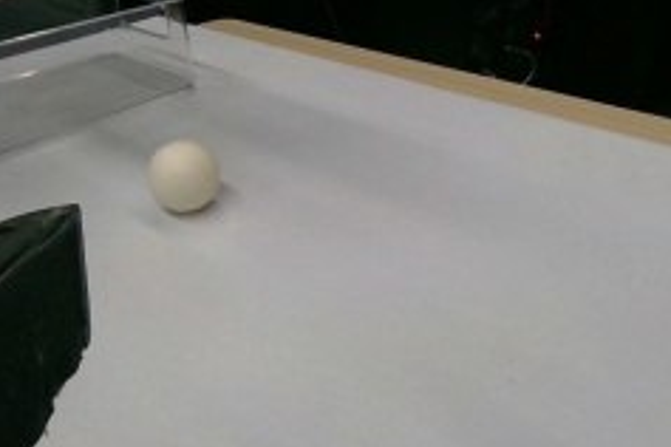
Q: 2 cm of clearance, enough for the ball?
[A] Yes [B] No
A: [B]
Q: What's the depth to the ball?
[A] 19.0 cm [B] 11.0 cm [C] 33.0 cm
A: [C]
